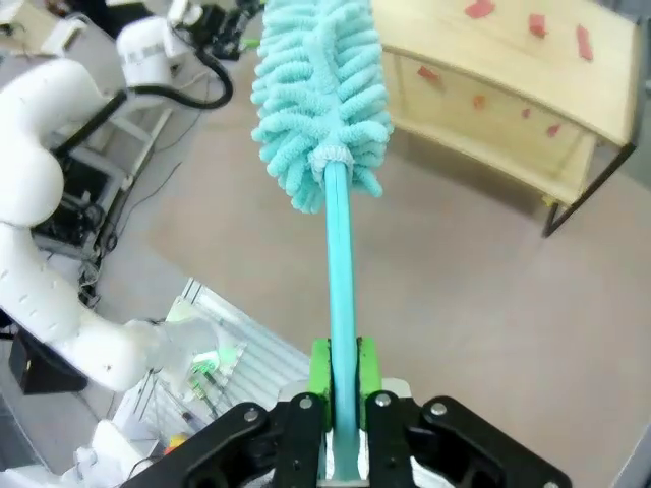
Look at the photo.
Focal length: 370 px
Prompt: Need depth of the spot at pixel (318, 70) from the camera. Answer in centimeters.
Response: 14.6 centimeters or so.

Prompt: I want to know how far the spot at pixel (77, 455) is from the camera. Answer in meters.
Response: 0.816 meters.

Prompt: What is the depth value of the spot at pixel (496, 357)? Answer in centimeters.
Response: About 56.2 centimeters.

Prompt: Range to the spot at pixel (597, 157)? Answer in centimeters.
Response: I'd estimate 55.3 centimeters.

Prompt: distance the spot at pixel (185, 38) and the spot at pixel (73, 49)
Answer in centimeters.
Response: About 134.7 centimeters, straight-line.

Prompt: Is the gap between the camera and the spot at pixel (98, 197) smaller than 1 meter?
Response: no

